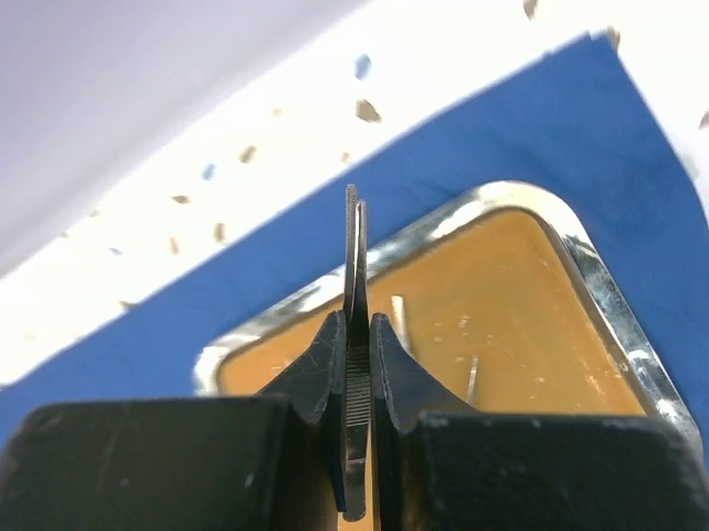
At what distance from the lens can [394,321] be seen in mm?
253

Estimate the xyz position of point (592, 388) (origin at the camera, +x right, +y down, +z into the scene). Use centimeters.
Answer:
(11.9, 6.1, 22.5)

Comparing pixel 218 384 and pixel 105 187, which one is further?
pixel 105 187

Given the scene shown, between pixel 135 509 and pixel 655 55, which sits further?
pixel 655 55

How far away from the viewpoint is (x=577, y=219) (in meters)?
0.212

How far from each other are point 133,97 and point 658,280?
0.995 feet

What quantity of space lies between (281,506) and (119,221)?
0.330 meters

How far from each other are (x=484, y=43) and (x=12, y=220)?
352mm

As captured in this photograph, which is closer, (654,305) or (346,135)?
(654,305)

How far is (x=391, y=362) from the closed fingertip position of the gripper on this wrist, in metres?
0.051

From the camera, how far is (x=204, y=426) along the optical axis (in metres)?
0.033

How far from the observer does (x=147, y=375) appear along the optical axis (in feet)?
1.045

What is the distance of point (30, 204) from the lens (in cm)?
31.3

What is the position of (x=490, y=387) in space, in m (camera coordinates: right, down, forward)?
(0.071, 0.064, 0.242)

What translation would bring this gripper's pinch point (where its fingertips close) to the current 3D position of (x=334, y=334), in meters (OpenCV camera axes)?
(-0.007, -0.001, -0.028)

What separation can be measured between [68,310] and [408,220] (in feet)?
0.924

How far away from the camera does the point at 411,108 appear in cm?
24.3

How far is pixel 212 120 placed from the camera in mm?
284

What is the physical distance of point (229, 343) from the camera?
0.917ft

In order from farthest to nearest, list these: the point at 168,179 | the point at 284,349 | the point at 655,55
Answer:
the point at 168,179, the point at 284,349, the point at 655,55

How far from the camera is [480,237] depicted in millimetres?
231

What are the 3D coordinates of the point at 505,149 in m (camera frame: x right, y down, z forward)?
(0.073, -0.063, 0.224)

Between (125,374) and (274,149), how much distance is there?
20.4cm

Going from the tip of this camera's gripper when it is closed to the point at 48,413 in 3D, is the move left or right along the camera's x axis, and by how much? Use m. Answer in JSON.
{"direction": "left", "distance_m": 0.023}

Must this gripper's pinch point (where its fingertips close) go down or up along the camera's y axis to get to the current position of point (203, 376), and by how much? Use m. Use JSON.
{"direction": "down", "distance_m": 0.052}

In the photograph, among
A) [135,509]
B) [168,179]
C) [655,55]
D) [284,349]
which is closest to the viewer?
[135,509]

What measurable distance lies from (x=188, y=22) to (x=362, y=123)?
107 millimetres
